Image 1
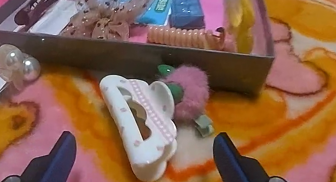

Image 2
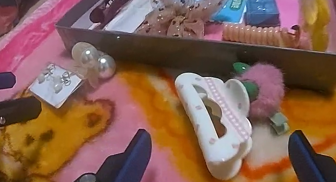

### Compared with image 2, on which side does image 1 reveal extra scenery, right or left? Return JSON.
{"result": "right"}

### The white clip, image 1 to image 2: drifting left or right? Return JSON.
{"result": "right"}

